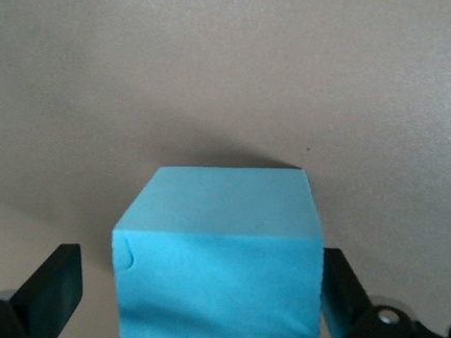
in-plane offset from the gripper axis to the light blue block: right 8 millimeters, then up 29 millimeters
